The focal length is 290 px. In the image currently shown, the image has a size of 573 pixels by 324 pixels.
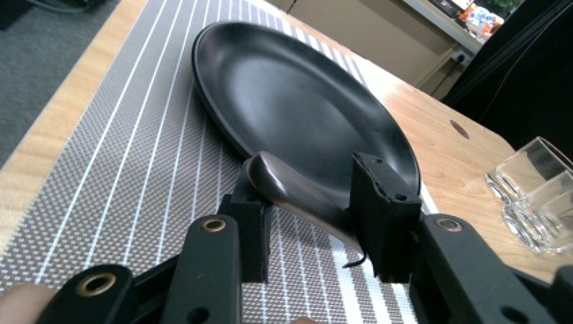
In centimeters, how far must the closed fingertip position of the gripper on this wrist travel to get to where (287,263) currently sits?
6.9

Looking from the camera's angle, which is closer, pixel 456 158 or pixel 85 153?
pixel 85 153

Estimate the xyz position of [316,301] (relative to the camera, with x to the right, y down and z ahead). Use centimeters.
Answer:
(1.7, 7.5, 15.6)

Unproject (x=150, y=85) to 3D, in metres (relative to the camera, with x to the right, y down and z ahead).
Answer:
(-0.090, -0.051, 0.194)

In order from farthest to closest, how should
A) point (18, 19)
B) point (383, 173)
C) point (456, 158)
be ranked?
point (18, 19) > point (456, 158) > point (383, 173)

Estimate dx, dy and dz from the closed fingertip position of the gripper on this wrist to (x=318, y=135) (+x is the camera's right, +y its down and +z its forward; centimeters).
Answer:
(1.8, -3.0, 13.7)

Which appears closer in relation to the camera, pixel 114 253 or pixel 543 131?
pixel 114 253

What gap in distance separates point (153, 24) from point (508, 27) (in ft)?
5.641

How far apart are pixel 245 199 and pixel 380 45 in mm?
1880

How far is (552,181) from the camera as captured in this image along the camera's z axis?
0.341 metres

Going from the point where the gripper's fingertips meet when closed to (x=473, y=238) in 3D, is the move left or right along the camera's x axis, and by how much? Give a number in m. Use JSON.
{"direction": "right", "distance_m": 0.033}

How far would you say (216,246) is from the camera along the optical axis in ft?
0.208

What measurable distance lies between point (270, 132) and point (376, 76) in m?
0.325

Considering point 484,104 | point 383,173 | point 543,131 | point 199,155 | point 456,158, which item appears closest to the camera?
point 383,173

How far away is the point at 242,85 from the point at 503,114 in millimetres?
1664

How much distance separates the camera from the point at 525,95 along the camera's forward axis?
138.5 centimetres

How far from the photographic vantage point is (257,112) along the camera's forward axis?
0.227m

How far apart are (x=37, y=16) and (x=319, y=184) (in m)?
1.328

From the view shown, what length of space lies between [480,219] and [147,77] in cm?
36.7

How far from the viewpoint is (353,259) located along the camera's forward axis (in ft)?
0.621

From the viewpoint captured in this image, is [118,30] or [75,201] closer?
[75,201]

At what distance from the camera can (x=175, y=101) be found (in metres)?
0.196

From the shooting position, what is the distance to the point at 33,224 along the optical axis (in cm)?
11.3

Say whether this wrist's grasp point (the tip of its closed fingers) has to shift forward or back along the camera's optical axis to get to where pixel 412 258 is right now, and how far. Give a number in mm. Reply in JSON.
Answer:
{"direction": "back", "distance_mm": 34}

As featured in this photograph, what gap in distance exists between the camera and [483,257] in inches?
2.36

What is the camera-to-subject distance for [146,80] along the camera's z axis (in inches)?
7.68

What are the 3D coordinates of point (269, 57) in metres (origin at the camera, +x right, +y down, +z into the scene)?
(-0.016, -0.100, 0.281)
